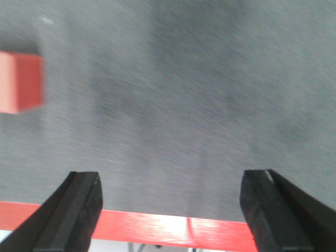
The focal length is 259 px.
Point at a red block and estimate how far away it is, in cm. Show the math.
Location: (20, 82)
Endpoints: (22, 53), (22, 111)
Size in pixels = 111 - 53 = 58 px
Real size ≈ 3.6 cm
Distance from the camera = focal length * real size / size in pixels = 259 * 3.6 / 58 = 16.1 cm
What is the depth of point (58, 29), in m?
0.18
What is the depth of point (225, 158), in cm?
18.5
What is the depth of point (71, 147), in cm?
19.4
